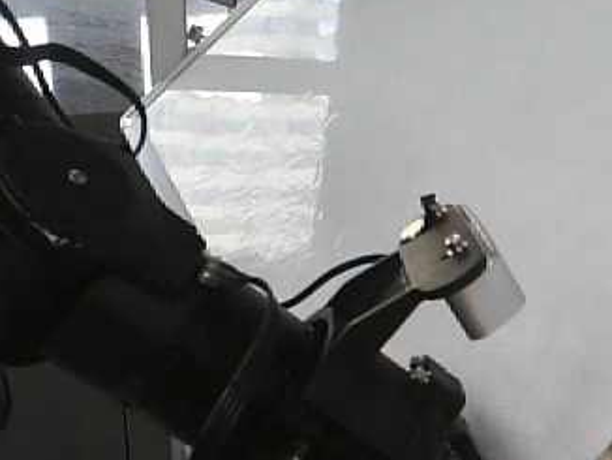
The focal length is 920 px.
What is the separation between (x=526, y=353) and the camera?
1.442 ft

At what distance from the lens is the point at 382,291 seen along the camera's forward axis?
1.021 ft

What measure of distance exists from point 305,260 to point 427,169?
0.103m

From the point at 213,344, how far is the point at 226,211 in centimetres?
44.5

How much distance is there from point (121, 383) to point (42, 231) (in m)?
0.059

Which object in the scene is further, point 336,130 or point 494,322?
point 336,130

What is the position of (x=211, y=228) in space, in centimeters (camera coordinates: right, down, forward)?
(-7.4, -0.1, 74.2)

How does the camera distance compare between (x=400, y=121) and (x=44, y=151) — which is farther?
(x=400, y=121)

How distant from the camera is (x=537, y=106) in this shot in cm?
54.5

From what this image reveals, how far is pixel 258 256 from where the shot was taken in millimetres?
668

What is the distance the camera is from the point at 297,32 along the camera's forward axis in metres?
0.843

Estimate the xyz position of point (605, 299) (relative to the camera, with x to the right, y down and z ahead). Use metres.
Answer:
(0.143, 0.033, 0.425)

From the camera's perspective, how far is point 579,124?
51.0 centimetres

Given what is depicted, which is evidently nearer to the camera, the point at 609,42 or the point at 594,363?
the point at 594,363

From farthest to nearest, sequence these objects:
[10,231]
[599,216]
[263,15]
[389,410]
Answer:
[263,15] → [599,216] → [389,410] → [10,231]

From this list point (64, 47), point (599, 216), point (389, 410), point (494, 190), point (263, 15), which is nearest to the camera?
point (389, 410)

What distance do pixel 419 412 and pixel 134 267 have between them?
106 millimetres

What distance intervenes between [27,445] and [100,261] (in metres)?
0.985

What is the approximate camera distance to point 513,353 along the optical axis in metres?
0.445

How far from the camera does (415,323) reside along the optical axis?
1.671 ft

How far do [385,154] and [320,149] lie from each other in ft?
0.261

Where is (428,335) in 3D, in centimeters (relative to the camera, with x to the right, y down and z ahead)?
(6.7, 5.7, 49.7)

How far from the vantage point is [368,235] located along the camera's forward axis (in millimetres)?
586
